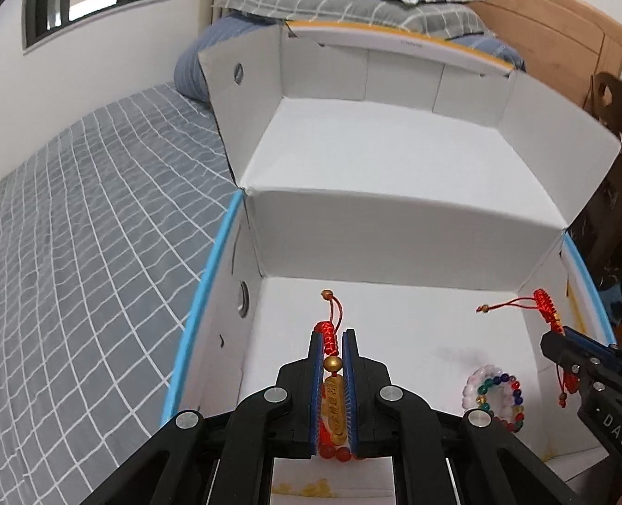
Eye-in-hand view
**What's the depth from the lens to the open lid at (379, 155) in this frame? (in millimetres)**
about 260 millimetres

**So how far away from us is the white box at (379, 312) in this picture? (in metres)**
about 0.283 metres

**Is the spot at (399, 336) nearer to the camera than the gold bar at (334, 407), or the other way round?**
the gold bar at (334, 407)

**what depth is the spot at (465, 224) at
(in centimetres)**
about 23.2 centimetres

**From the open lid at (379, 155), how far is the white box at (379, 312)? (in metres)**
about 0.159 metres

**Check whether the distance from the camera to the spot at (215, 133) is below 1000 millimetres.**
yep

